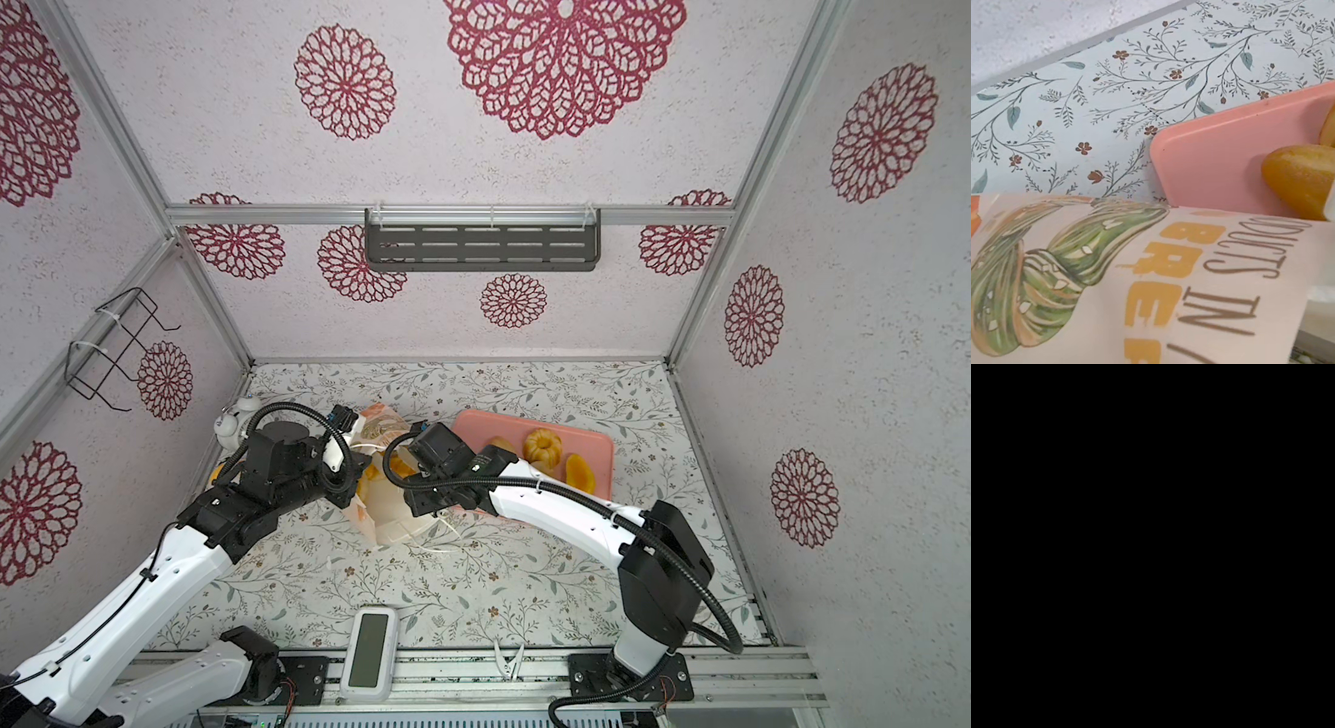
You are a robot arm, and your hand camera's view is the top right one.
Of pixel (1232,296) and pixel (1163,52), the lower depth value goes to pixel (1232,296).
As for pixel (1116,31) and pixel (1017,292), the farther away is pixel (1116,31).
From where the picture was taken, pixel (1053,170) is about 454 mm away.
